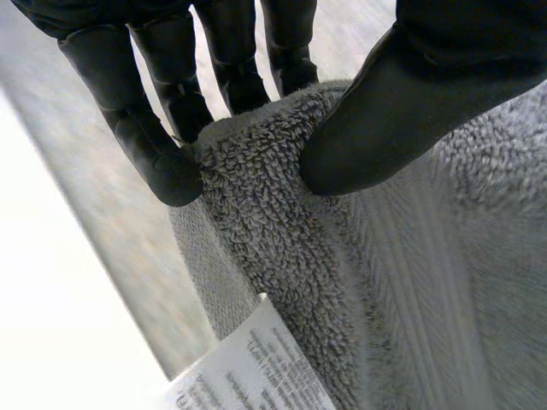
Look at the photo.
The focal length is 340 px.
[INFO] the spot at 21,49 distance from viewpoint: 782 millimetres.
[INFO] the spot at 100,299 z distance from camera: 696 millimetres.
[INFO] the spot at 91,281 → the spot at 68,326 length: 94 millimetres.
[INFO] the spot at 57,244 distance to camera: 704 millimetres.
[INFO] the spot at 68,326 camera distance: 661 millimetres.
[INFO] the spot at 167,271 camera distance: 714 millimetres.
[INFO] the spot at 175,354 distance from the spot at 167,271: 172 millimetres.
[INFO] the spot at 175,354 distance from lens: 686 millimetres.
